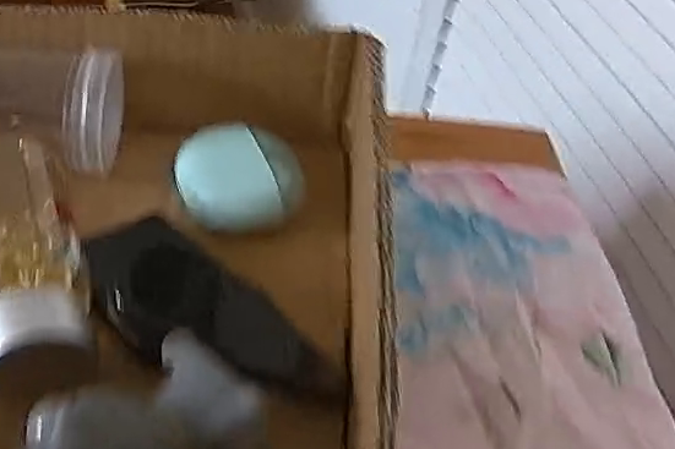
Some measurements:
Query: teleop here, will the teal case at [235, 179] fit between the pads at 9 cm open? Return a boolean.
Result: True
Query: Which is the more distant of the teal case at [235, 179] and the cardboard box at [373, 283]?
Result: teal case
